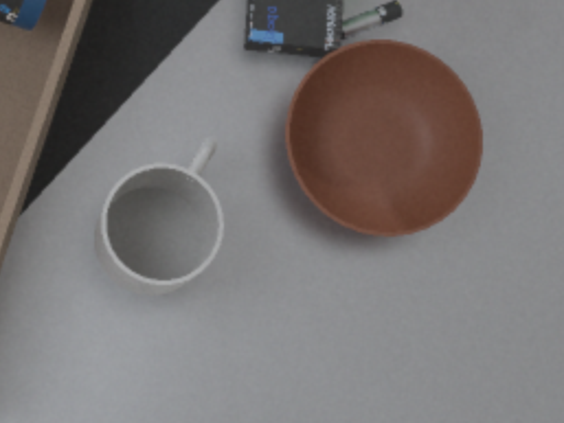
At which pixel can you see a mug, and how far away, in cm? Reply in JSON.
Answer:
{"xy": [161, 226], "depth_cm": 109.8}

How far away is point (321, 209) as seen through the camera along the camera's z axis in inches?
42.49

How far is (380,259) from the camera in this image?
1.128 meters

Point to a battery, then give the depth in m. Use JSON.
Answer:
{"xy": [371, 18], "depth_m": 1.137}

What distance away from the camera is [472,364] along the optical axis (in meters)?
1.130

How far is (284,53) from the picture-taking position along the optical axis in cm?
113.4

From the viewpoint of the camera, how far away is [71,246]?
3.569 feet

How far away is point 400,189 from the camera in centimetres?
113.3
